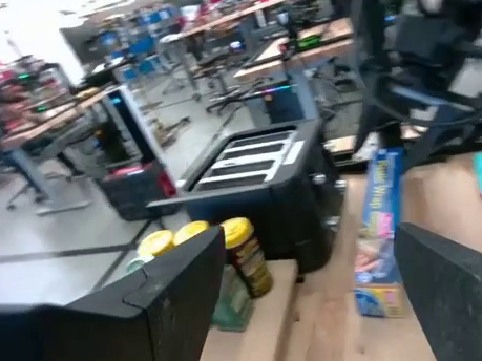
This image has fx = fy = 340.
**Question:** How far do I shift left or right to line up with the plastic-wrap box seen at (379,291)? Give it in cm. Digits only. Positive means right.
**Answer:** +10.9

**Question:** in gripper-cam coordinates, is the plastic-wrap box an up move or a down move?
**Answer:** down

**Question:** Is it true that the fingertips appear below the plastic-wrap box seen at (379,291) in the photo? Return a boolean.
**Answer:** false

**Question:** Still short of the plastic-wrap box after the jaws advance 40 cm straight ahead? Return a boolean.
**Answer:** false

